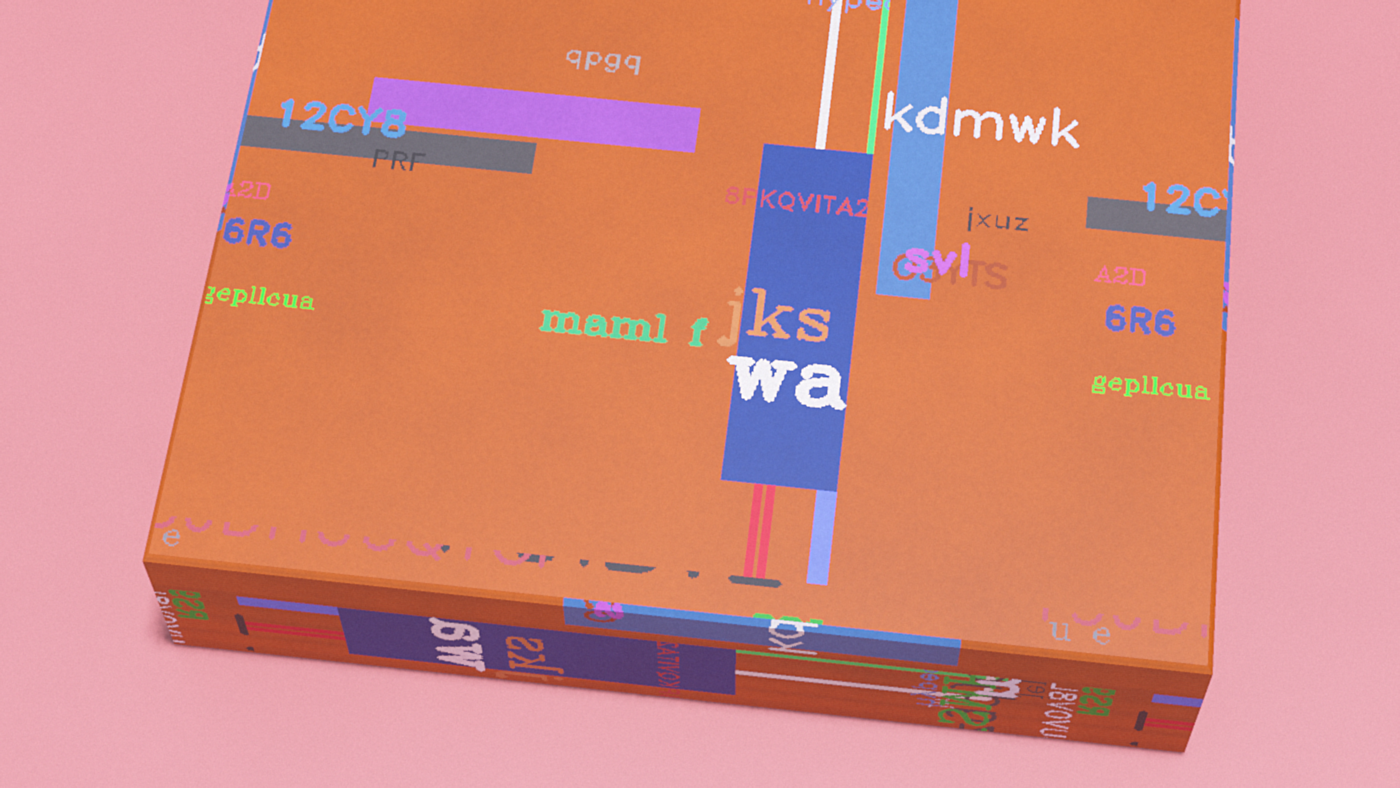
> Quick one: depth of the spot at pixel [58, 787]?
40.1 centimetres
> Quick one: depth of the spot at pixel [869, 325]?
40.2 centimetres
> Quick one: depth of the spot at pixel [610, 481]?
39.1 centimetres
> Quick one: depth of the spot at pixel [1015, 406]?
39.6 centimetres
> Quick one: depth of the spot at pixel [368, 175]?
41.3 centimetres
> Quick one: depth of the spot at pixel [83, 667]?
40.9 centimetres
> please estimate depth for the spot at pixel [931, 232]
40.9 centimetres
